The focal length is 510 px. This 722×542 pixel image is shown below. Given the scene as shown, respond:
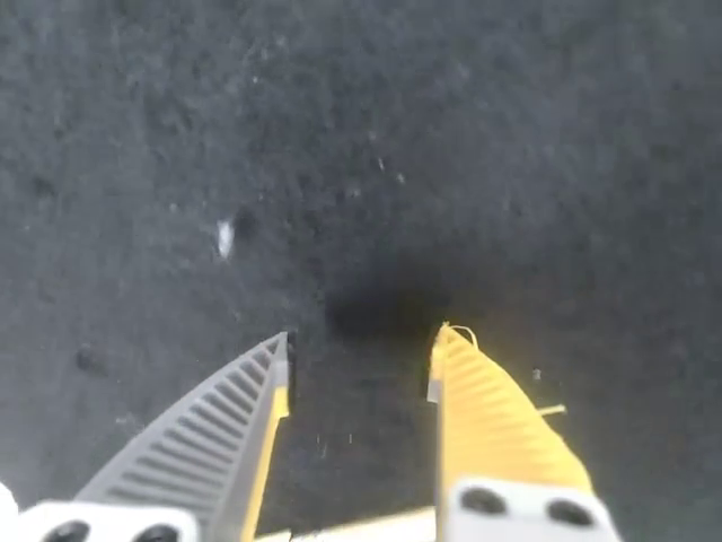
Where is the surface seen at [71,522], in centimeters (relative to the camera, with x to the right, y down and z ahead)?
(-3.7, 3.5, 6.9)

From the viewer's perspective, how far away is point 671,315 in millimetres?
112

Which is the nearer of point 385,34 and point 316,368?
point 385,34

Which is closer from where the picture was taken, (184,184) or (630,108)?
(630,108)

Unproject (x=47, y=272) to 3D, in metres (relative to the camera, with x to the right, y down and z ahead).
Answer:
(-0.082, 0.002, 0.141)

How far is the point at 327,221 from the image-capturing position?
11.4 centimetres

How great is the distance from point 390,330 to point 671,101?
0.077 metres

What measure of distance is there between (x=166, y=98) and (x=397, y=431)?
0.114m

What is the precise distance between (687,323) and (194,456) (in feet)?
0.345

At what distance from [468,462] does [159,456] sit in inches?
1.98

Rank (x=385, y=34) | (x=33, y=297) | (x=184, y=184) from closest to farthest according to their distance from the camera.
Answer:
(x=385, y=34)
(x=184, y=184)
(x=33, y=297)

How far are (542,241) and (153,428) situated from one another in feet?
0.273

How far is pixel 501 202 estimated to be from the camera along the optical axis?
0.102 meters

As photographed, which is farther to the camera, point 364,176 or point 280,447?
point 280,447

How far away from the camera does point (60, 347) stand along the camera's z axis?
0.534 feet

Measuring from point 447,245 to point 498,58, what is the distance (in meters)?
0.040

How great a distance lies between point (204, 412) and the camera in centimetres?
9.6

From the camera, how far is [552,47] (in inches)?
3.28

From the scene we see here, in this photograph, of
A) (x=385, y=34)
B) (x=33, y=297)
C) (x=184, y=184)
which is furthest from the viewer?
(x=33, y=297)

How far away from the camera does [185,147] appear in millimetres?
108

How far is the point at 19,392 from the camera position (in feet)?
0.605

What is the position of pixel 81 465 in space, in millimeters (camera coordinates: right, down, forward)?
(-107, 80, 206)

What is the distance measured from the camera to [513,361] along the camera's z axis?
0.429ft
